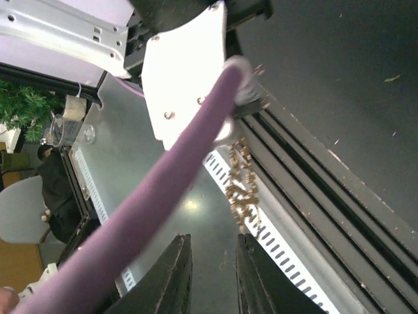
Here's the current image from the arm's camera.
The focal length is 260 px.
Estimate the distance that separates the spot at <157, 110> and the spot at <58, 169>. [inches] Round it.
About 39 in.
Is the spot at <136, 50> more in the foreground than the spot at <258, 163>? (Y/N)
Y.
What distance is there between the spot at <60, 189> and the spot at <383, 89>? [inches] Round it.
About 40 in.
What is the depth separation between the spot at <373, 31> and the spot at <58, 169>, the farther of the two? [inches] Round it.
About 26 in.
what is distance of the spot at <157, 110> to the camera
[inches] Round it.
About 5 in.
The spot at <373, 31> and the spot at <136, 50>: distance? [inches] Round it.
About 12 in.
